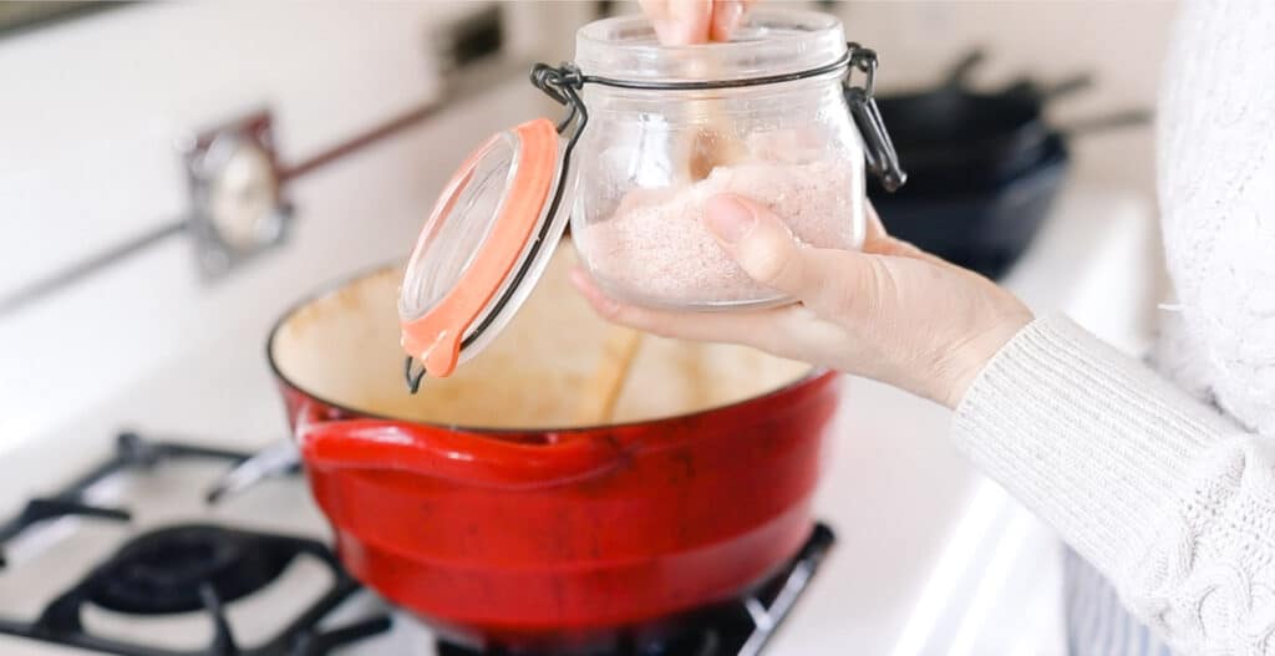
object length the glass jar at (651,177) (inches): 7.7
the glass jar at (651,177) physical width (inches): 4.5
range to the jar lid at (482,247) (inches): 28.2
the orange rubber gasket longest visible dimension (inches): 3.8
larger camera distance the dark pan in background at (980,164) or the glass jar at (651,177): dark pan in background
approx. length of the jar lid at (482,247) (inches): 3.8
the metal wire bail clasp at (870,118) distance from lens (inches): 31.6
